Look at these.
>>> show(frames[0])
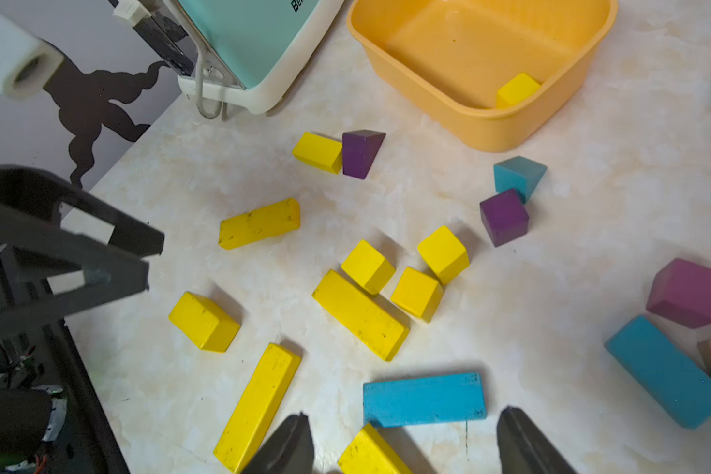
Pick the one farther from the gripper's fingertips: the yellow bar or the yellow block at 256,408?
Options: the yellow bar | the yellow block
the yellow block

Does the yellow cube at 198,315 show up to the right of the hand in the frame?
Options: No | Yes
No

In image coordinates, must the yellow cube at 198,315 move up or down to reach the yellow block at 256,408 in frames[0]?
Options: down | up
down

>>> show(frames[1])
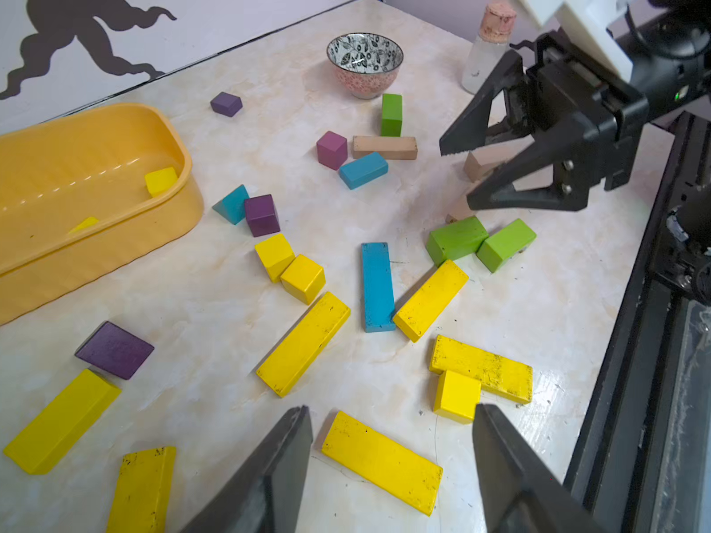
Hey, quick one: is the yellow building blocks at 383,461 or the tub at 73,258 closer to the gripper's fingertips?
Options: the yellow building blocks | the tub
the yellow building blocks

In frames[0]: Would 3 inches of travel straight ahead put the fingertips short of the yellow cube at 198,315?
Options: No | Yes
Yes

